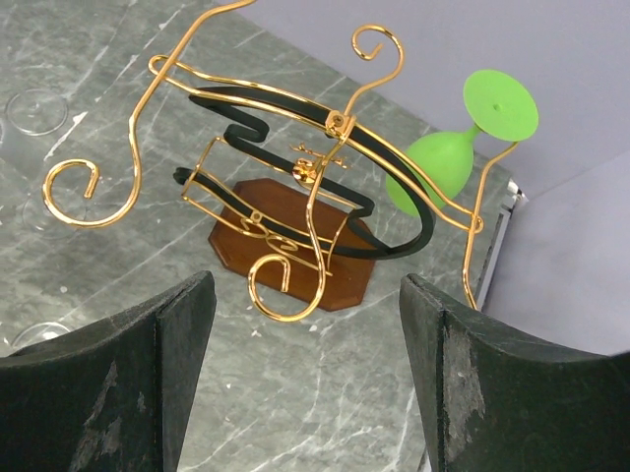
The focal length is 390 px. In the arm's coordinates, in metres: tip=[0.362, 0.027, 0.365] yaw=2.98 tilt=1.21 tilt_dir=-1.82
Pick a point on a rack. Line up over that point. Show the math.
Rack: pixel (228, 258)
Going straight down, the gripper lands at: (256, 333)
Error right in the picture ≈ -0.040 m
Error up in the picture ≈ 0.091 m
Picture right, in the arm's axes = (cos(yaw), sin(yaw)) = (cos(2.98), sin(2.98)) = (-0.987, 0.161)
Picture up, in the arm's axes = (-sin(yaw), cos(yaw)) = (-0.161, -0.987)
Move = error right × picture right + error up × picture up = -0.040 × (-0.987, 0.161) + 0.091 × (-0.161, -0.987) = (0.025, -0.096) m
Goal = tip + move = (0.362, 0.027) + (0.025, -0.096) = (0.387, -0.069) m
Length of the move = √(0.025² + (-0.096)²) = 0.099 m
Already lined up (within 0.02 m)? 0.099 ≥ 0.02, so no
